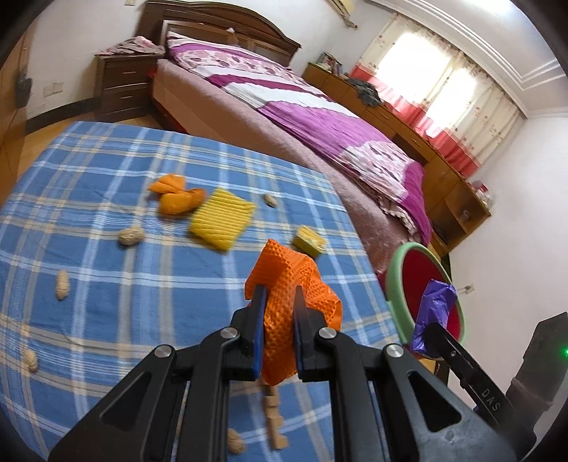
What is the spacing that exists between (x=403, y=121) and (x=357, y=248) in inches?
115.35

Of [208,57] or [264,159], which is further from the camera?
[208,57]

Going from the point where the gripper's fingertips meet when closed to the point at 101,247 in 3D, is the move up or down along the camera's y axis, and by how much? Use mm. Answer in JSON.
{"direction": "up", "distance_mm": 23}

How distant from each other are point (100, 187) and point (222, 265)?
18.6 cm

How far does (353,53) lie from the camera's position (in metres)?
2.444

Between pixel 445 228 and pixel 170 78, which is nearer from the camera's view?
pixel 170 78

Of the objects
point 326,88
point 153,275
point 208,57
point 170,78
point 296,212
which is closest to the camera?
point 153,275

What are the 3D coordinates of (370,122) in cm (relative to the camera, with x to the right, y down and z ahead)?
(123.3, -155.3, 255.8)

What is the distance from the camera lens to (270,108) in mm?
864

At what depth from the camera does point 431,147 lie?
7.315 ft

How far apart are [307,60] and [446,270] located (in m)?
3.388

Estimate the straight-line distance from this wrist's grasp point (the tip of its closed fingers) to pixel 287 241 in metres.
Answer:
0.158

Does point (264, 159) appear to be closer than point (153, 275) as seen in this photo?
No

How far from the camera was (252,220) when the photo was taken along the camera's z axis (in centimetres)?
28.2

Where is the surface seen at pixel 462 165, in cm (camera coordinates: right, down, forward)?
(264.0, -102.0, 224.1)

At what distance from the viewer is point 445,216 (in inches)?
83.83

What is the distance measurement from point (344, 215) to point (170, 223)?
30.5 centimetres

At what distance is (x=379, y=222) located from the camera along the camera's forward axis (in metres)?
0.709

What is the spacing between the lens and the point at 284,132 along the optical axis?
32.12 inches

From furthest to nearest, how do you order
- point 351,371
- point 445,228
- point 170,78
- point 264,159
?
point 445,228 > point 170,78 > point 264,159 > point 351,371

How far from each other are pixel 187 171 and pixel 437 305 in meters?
0.345

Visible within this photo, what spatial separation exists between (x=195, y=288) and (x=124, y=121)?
5.438 feet

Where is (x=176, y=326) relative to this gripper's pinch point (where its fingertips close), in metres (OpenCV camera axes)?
(-0.089, 0.043, 0.029)

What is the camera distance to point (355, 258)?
1.089 feet

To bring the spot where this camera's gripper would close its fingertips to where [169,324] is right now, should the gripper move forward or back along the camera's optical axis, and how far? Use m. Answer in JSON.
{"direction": "forward", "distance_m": 0.027}

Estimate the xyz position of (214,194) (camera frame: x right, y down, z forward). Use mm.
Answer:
(-83, -50, 257)

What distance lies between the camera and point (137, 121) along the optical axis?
46.29 inches
